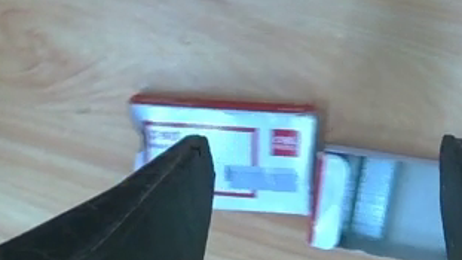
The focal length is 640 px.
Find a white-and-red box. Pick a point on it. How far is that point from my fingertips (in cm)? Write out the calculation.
Where the fingertips would meet: pixel (299, 154), depth ~ 14.9 cm
White-and-red box: pixel (259, 132), depth ~ 22.7 cm
Ahead = object depth - fingertip depth = 22.7 - 14.9 = 7.8 cm
Right of the fingertips ~ -1.7 cm
Down from the fingertips ~ 0.2 cm
Total distance = sqrt(ahead**2 + right**2 + down**2) = sqrt(7.8**2 + (-1.7)**2 + 0.2**2) = 8.0 cm
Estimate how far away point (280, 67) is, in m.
0.233
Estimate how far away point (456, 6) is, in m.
0.223
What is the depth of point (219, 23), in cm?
23.1
